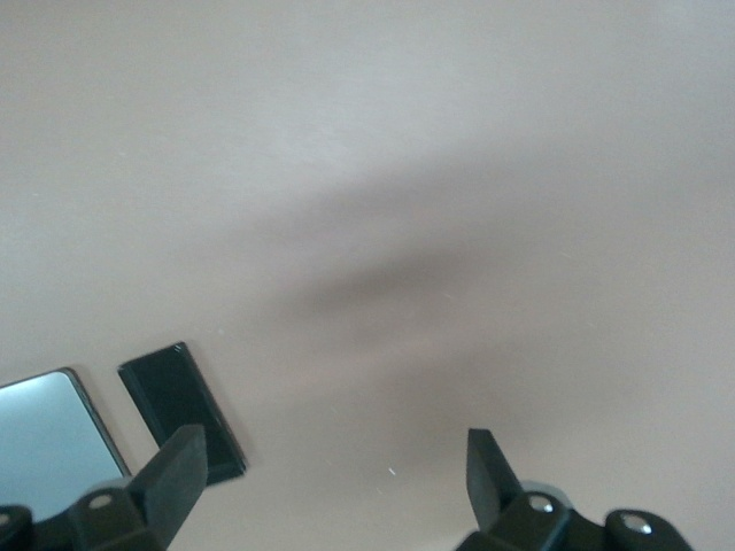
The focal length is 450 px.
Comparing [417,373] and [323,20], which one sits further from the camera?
[417,373]

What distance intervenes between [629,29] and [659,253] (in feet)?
0.662

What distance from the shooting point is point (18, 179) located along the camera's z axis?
398 millimetres

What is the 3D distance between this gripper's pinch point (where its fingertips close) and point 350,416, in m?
0.311

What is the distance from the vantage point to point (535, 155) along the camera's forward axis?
398mm

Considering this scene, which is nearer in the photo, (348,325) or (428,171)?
(428,171)

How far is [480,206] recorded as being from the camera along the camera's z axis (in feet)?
1.341

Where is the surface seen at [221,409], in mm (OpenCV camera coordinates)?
(-155, 137, 460)

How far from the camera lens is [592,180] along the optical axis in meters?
0.404

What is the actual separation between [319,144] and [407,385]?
0.820 feet

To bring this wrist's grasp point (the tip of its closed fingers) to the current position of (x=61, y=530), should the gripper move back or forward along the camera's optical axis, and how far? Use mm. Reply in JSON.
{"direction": "back", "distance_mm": 63}

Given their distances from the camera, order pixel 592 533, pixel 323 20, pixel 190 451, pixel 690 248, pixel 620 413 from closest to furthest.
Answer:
pixel 592 533, pixel 190 451, pixel 323 20, pixel 690 248, pixel 620 413

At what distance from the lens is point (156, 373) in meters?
0.444

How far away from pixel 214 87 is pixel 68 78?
0.124 m

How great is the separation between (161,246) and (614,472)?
0.530 m

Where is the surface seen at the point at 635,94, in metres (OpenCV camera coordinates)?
(0.232, -0.160, 0.386)

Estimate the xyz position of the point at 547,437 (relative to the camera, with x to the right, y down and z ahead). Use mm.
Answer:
(189, 172, 472)

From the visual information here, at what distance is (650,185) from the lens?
406mm

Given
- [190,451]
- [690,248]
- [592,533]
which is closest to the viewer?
[592,533]

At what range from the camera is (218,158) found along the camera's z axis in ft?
1.297

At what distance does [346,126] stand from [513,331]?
9.96 inches

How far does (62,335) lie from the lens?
0.437 metres

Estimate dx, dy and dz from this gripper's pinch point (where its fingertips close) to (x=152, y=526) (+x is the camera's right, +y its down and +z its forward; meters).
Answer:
(-0.046, 0.005, -0.050)

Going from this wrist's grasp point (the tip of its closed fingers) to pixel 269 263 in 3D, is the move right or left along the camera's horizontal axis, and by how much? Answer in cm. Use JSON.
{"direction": "left", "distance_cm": 8.5}

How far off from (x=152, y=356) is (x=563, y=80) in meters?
0.461

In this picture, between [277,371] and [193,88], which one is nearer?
[193,88]

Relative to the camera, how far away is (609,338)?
0.444m
